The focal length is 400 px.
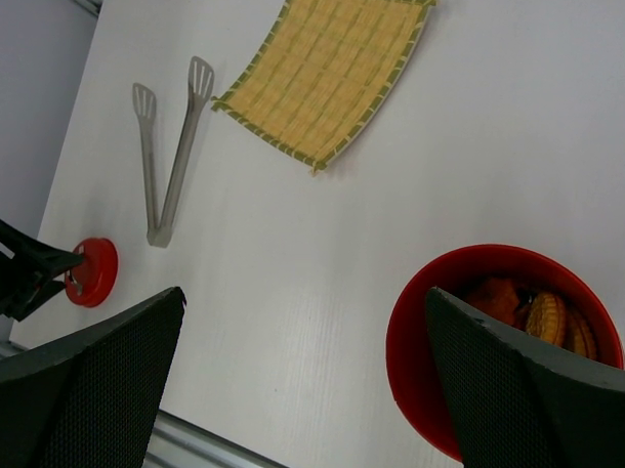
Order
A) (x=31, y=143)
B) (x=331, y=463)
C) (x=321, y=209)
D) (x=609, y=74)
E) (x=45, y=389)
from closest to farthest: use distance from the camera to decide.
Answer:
1. (x=45, y=389)
2. (x=609, y=74)
3. (x=331, y=463)
4. (x=321, y=209)
5. (x=31, y=143)

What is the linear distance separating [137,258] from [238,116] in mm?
253

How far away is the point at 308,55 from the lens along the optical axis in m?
0.491

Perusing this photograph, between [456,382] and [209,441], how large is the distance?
406 millimetres

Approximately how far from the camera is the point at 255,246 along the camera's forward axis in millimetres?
471

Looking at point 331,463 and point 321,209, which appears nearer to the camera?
point 331,463

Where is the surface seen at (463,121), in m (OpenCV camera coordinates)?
(0.142, -0.106, 0.377)

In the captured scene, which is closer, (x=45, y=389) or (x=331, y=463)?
(x=45, y=389)

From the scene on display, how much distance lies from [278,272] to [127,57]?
0.544 metres

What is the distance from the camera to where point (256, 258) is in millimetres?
467

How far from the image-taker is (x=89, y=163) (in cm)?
70.8

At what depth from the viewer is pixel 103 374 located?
0.092 m

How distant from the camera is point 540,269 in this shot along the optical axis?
219mm

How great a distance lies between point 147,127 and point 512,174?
0.536 m

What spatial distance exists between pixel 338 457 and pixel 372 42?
0.429 m

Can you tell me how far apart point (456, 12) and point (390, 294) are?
0.293 meters

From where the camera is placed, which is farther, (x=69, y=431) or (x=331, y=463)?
(x=331, y=463)

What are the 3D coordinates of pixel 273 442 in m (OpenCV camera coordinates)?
(-0.040, 0.212, 0.403)

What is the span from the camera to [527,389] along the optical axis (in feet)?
0.263

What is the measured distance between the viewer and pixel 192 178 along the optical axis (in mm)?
557

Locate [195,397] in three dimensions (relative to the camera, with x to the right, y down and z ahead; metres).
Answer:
(-0.138, 0.193, 0.467)

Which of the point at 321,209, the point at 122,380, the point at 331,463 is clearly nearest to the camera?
the point at 122,380

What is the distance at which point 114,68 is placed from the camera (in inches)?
29.19
